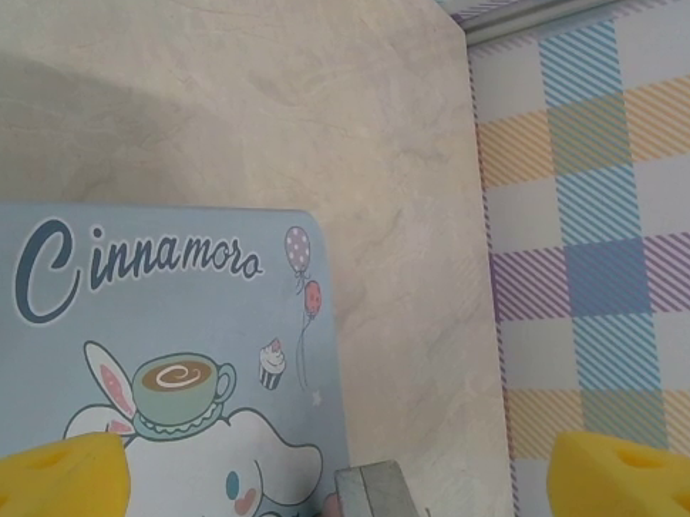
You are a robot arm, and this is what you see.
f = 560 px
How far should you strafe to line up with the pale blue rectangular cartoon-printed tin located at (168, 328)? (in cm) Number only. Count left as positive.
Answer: +4.5
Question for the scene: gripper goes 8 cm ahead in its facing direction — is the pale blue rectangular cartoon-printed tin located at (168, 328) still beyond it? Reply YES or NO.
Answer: NO
